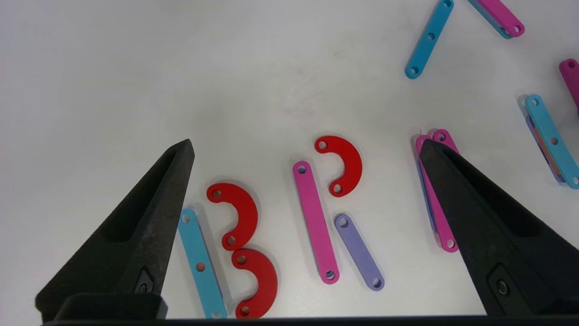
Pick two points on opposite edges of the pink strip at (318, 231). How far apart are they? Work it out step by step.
True size ≈ 13.2 cm
Edge pixels: (299, 161), (332, 283)
Size in the image = √((332 - 299)² + (283 - 161)²) = 126 px
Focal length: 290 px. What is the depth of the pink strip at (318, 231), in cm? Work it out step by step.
Depth = focal length × true size / size in the image = 290 × 13.2 / 126 = 30.4 cm
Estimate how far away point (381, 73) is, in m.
0.347
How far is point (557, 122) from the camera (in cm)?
35.2
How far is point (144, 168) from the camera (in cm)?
31.3
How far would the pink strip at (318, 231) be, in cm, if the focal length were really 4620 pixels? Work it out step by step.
Depth = focal length × true size / size in the image = 4620 × 13.2 / 126 = 484.0 cm
